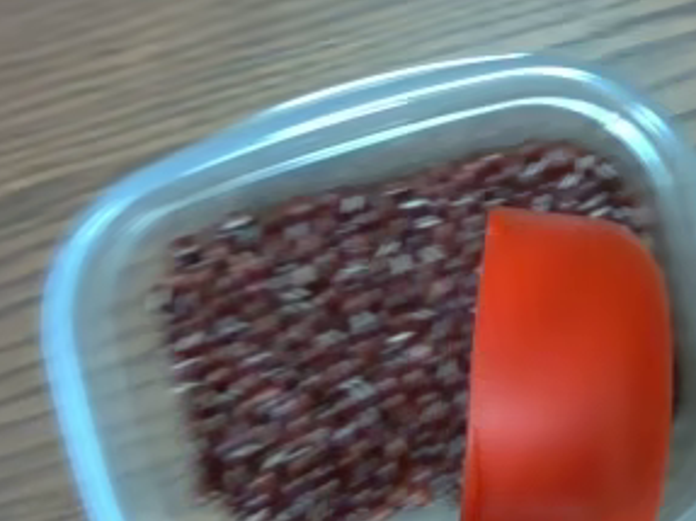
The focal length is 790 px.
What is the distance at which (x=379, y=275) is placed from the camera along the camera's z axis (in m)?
0.206

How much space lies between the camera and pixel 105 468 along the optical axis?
0.197m

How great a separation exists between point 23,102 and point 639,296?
0.235 metres

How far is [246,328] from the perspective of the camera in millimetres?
216

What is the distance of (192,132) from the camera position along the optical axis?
0.886ft

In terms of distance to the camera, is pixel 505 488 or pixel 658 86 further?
pixel 658 86

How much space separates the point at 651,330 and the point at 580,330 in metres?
0.013

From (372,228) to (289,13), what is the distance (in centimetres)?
9.0

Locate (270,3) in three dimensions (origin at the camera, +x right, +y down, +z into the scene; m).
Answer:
(-0.023, -0.081, 0.262)

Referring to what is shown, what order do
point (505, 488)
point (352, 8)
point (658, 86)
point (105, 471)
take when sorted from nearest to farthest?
point (505, 488)
point (105, 471)
point (658, 86)
point (352, 8)

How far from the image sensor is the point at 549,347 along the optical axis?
0.365 ft

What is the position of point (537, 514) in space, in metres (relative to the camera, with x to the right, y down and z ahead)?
(0.027, 0.037, 0.109)

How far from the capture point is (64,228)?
0.284 meters

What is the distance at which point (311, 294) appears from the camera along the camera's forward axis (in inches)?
8.30

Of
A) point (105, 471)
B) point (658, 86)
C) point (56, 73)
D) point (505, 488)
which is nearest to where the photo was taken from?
point (505, 488)

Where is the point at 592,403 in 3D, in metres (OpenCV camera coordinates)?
(0.035, 0.021, 0.109)

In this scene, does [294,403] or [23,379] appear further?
[23,379]

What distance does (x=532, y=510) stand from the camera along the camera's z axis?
0.109 meters

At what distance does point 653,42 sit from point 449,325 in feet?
0.350

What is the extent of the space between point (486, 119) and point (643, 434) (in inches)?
3.88

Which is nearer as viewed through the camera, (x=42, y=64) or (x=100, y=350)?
(x=100, y=350)

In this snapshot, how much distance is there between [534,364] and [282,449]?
0.114m

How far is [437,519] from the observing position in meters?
0.208
